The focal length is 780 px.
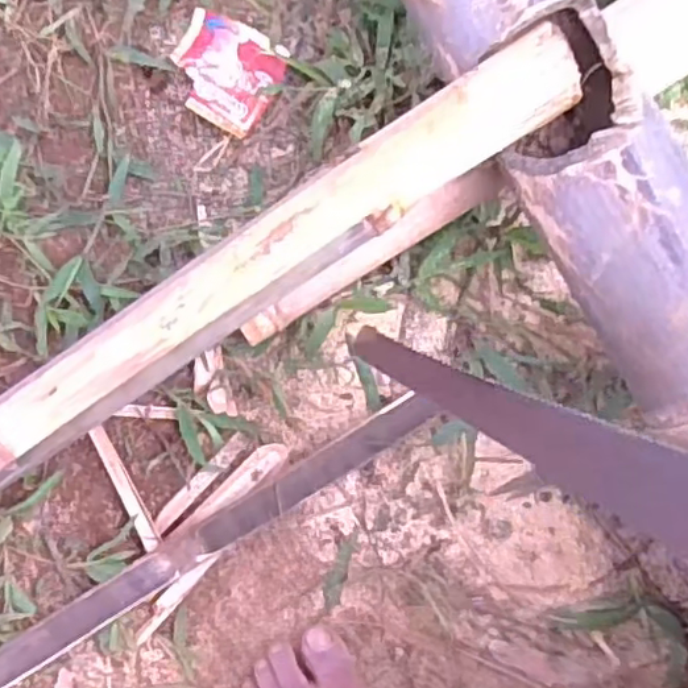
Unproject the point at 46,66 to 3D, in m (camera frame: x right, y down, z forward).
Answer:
(-0.244, -0.225, 0.649)

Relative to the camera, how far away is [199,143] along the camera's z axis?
2.126ft

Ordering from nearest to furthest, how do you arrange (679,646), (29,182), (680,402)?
(680,402) → (679,646) → (29,182)

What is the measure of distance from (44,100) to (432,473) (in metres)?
0.434

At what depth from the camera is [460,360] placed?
1.966 feet

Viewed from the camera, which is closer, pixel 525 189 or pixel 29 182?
pixel 525 189

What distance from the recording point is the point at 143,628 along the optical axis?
57.3 centimetres

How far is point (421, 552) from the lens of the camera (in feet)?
1.890

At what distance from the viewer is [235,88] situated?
2.109ft

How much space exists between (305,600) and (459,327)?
24.1 cm

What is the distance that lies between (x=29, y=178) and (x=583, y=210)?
42.2cm

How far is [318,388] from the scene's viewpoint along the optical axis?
0.613 metres

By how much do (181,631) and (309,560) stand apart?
11.2 centimetres

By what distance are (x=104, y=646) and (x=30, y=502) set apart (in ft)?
0.411

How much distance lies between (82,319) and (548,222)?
34.8cm

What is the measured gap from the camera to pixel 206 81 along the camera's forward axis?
0.647 meters

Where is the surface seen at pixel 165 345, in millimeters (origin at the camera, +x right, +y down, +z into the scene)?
(-112, 2, 485)

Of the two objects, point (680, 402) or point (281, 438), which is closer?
point (680, 402)

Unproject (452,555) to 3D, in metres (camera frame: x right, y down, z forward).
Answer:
(0.081, 0.159, 0.577)

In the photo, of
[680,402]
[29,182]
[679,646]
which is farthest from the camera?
[29,182]

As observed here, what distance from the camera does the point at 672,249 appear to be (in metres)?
0.473

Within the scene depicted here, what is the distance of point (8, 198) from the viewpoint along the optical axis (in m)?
0.603

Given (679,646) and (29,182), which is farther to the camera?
(29,182)
